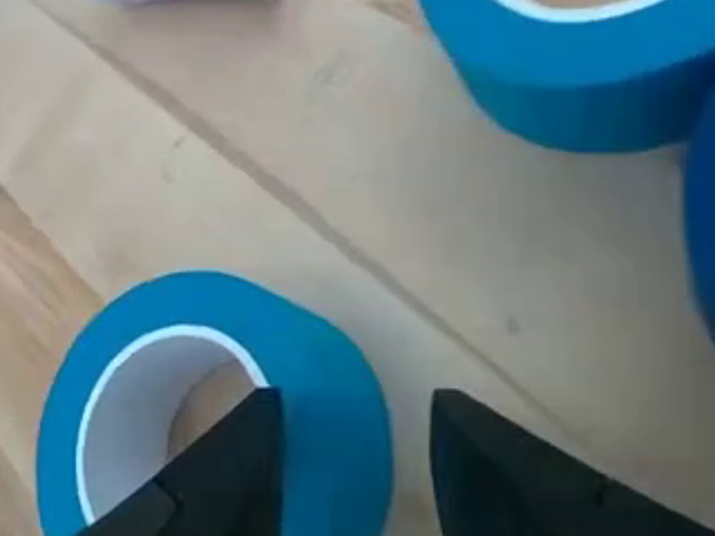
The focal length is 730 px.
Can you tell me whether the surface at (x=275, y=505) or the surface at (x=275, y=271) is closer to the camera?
It looks like the surface at (x=275, y=505) is nearer.

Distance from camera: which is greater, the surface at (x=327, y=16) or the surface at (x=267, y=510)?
The surface at (x=327, y=16) lies farther out.

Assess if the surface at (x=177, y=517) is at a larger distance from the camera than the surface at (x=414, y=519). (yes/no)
no

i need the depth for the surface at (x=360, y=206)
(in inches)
I'd estimate 5.6 in.

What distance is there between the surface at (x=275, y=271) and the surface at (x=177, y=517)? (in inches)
They're about 3.4 in apart.

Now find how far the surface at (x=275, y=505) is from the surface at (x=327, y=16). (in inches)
~4.3 in

